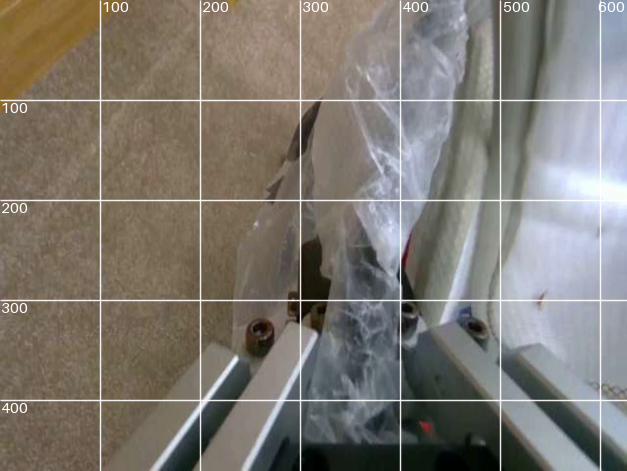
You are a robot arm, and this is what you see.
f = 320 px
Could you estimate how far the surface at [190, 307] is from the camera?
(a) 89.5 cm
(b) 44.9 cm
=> b
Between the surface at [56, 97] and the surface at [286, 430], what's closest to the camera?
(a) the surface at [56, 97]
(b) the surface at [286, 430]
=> b
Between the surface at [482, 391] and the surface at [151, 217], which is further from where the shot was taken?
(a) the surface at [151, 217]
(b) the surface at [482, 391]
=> a
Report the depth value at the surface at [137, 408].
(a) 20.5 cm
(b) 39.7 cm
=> b
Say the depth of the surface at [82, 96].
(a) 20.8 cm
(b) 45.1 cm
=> b
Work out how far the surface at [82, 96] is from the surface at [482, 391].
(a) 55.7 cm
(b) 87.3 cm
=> a
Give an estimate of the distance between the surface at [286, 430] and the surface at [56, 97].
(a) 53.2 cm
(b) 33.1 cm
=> a
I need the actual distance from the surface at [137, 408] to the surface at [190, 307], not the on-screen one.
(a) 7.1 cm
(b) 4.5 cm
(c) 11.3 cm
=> c
